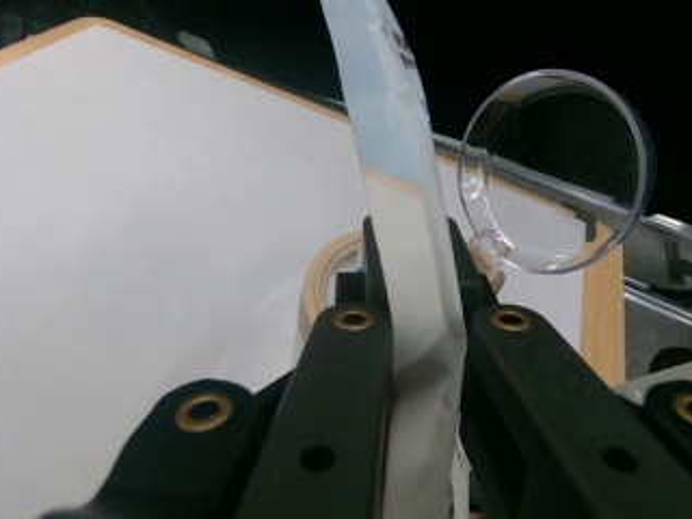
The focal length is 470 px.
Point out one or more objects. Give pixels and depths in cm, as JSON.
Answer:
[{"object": "white pouch", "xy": [407, 269], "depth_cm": 8.7}]

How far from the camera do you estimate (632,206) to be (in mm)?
160

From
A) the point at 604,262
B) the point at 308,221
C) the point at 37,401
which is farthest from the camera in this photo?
the point at 604,262

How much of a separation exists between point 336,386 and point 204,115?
39.1cm

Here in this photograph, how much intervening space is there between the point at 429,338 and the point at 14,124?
15.65 inches

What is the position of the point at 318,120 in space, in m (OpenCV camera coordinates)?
(-0.024, -0.129, 0.435)

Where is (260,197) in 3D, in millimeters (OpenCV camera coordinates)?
(-63, -46, 355)

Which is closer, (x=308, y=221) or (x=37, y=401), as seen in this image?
(x=37, y=401)

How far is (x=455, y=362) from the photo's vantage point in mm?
82

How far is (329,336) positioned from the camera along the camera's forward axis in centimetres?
7.5

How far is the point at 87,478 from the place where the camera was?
0.719 feet

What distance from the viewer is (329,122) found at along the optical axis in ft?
1.429

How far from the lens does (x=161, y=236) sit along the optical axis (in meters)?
0.316

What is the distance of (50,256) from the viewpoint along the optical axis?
11.50 inches

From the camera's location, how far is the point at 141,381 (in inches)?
9.92

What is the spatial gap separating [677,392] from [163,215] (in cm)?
32.1

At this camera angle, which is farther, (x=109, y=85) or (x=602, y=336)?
(x=109, y=85)
